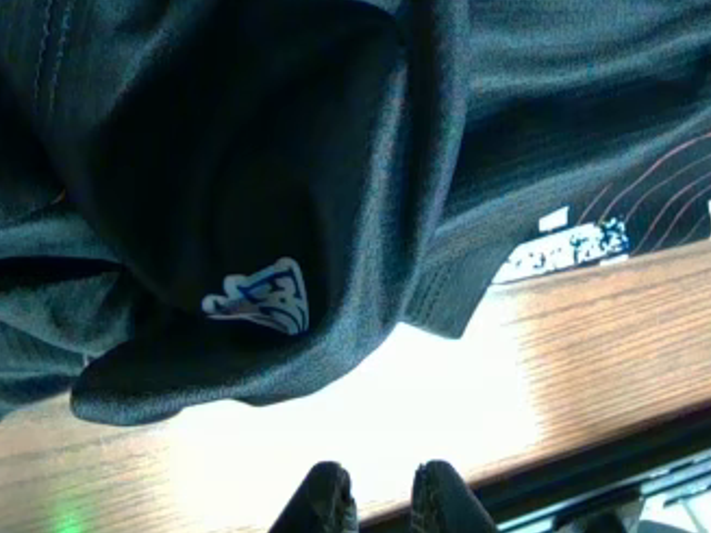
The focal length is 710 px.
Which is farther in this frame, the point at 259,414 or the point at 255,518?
the point at 255,518

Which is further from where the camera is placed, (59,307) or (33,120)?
(59,307)

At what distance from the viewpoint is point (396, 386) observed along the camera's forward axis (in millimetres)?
254

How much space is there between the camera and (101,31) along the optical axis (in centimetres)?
12.4

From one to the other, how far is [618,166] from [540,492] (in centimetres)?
20.9

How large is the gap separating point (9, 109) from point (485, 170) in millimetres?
98

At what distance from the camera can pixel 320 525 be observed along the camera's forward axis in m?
0.074

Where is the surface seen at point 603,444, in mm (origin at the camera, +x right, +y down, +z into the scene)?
(119, 86, 336)

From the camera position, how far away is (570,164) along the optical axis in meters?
0.160

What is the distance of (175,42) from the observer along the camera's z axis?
12.8cm

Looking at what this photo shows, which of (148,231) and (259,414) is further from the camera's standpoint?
(259,414)

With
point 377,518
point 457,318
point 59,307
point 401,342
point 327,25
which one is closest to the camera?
point 327,25

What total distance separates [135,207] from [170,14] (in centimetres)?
3.8

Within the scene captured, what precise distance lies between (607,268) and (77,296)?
0.169 metres

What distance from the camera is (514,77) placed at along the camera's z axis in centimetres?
15.6

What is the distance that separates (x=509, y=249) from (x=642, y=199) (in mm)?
47

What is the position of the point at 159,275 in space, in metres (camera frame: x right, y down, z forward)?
(-0.038, 0.002, 0.138)

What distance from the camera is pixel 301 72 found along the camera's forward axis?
5.03 inches

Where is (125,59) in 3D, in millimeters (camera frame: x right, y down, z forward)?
(-41, -37, 127)

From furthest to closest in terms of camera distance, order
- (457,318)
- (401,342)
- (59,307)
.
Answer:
(401,342)
(457,318)
(59,307)

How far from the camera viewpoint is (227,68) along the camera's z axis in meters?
0.132

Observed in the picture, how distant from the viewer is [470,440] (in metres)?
0.298

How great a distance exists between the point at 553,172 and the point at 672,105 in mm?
35
